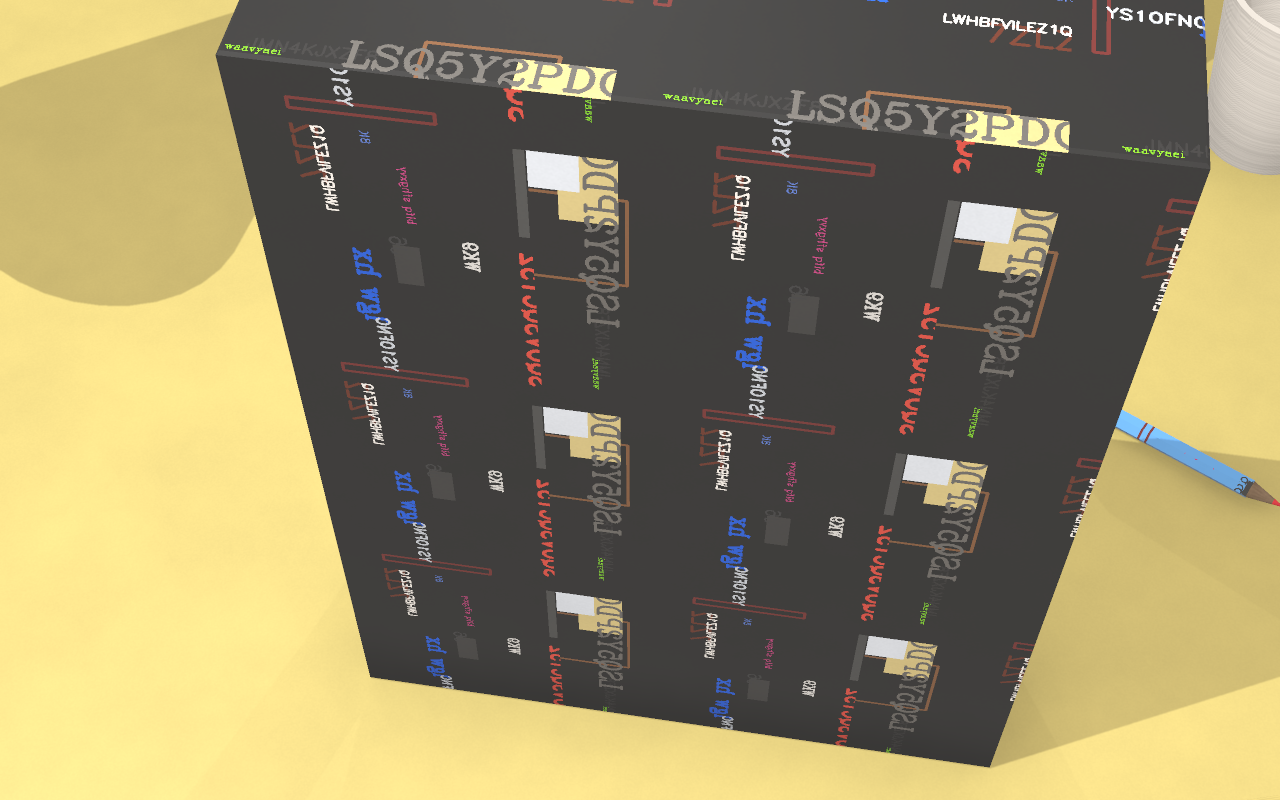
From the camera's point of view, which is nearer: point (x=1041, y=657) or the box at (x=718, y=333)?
The nearer one is the box at (x=718, y=333).
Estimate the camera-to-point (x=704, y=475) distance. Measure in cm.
About 49.5cm.
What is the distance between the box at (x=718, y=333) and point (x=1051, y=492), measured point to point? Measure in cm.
Looks like 10.3cm.
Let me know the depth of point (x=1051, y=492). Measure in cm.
47.6cm.
